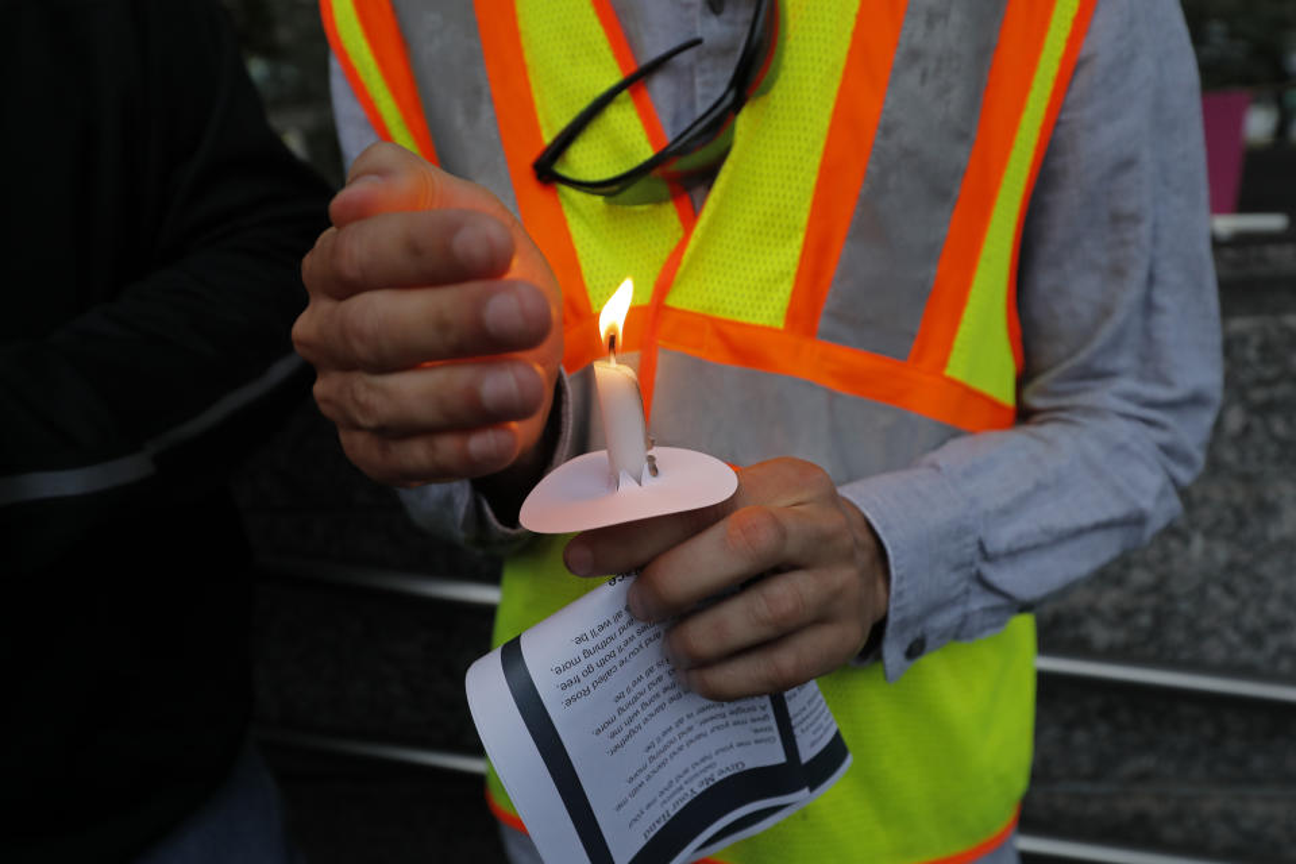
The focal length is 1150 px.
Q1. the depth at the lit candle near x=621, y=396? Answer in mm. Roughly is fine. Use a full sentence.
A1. From the viewpoint of this photo, the lit candle near x=621, y=396 is 354 mm away.

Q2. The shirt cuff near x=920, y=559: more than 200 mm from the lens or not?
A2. Yes

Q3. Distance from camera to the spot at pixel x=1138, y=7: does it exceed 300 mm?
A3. Yes

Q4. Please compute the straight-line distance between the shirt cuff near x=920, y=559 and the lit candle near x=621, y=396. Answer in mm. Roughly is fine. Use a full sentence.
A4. Measured point to point, the shirt cuff near x=920, y=559 and the lit candle near x=621, y=396 are 202 mm apart.

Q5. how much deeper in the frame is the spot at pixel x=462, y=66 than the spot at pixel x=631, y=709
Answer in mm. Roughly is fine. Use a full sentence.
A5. The distance from the camera to the spot at pixel x=462, y=66 minus the distance to the spot at pixel x=631, y=709 comes out to 129 mm.

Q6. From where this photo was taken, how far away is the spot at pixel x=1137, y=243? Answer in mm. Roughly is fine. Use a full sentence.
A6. The camera is separated from the spot at pixel x=1137, y=243 by 526 mm.

